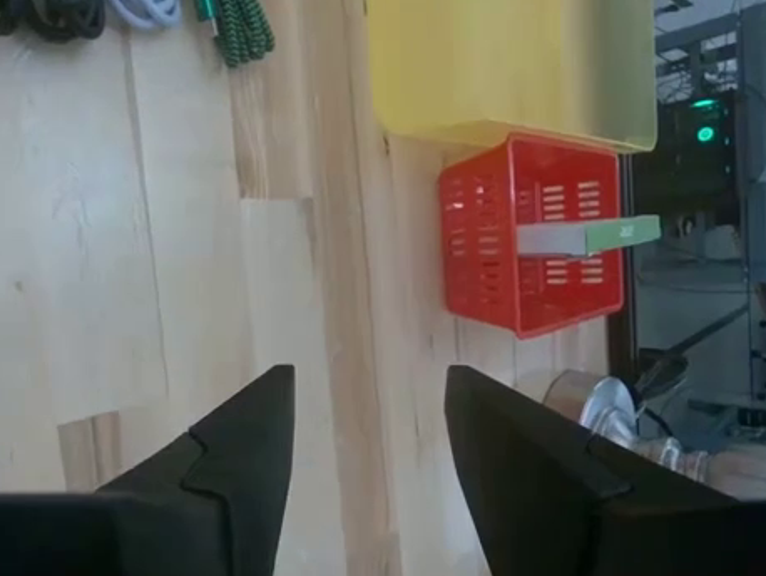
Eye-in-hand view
Along where the gripper points, the separation between its tips and the red basket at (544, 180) is 31.8 centimetres.
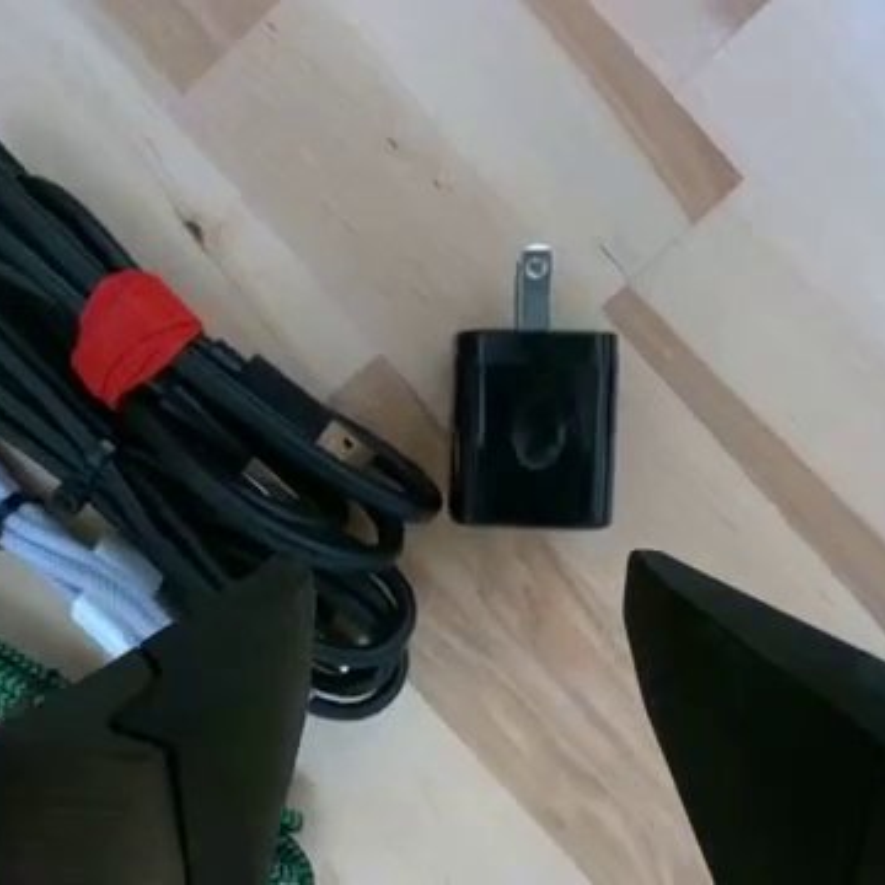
Along where the gripper points, the separation between its tips and the metal prong is 6.8 centimetres.
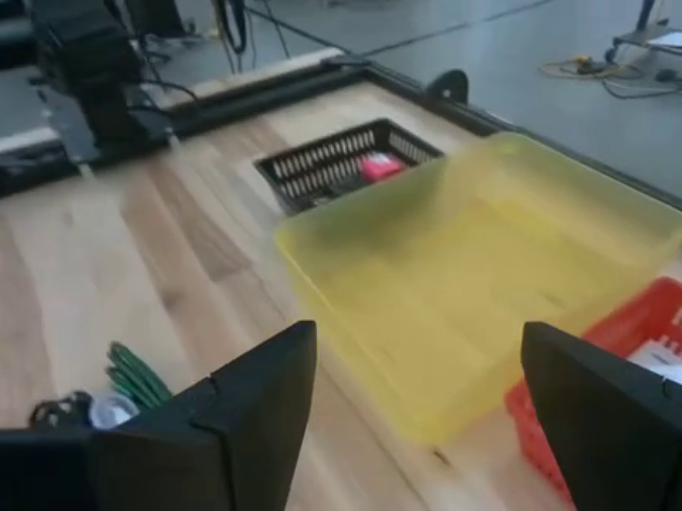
Along where the gripper points, the separation between its tips and the yellow plastic tray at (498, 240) is 30.4 centimetres.
